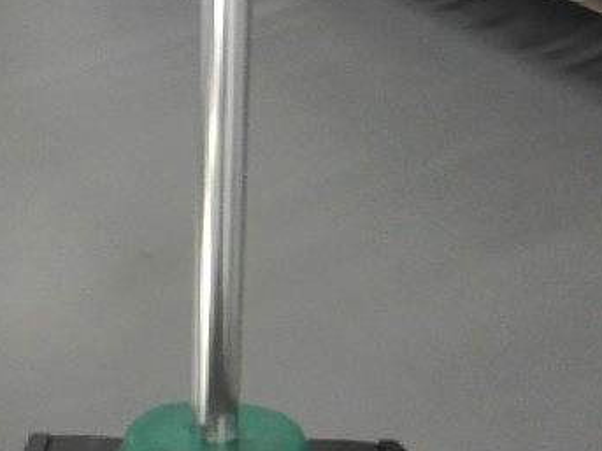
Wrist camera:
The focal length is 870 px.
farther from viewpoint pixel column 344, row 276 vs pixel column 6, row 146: Pixel column 6, row 146.
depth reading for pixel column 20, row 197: 2.1 meters.
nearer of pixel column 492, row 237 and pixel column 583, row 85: Pixel column 492, row 237.
